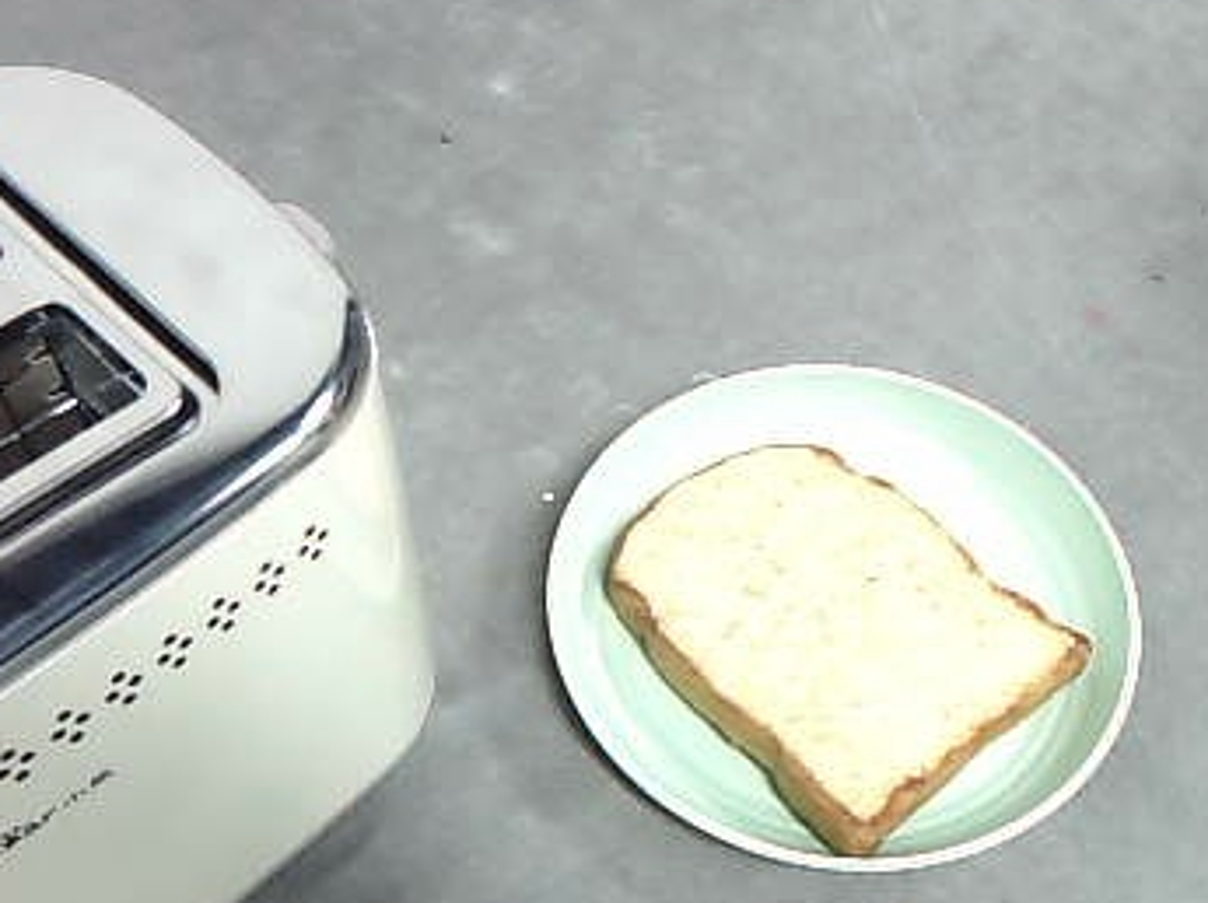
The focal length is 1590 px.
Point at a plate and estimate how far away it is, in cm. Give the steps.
Pixel: (996, 488)
Edge pixels: (547, 617), (1139, 617)
Size in pixels = 1139 - 547 = 592 px
Actual size ≈ 19.5 cm
Depth = focal length × actual size / size in pixels = 1590 × 19.5 / 592 = 52.4 cm
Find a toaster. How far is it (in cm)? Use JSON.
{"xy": [54, 628], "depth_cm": 32.1}
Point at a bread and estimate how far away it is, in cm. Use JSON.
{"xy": [810, 610], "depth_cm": 54.2}
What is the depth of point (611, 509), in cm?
55.1
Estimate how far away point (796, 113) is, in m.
0.68
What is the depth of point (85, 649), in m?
0.33
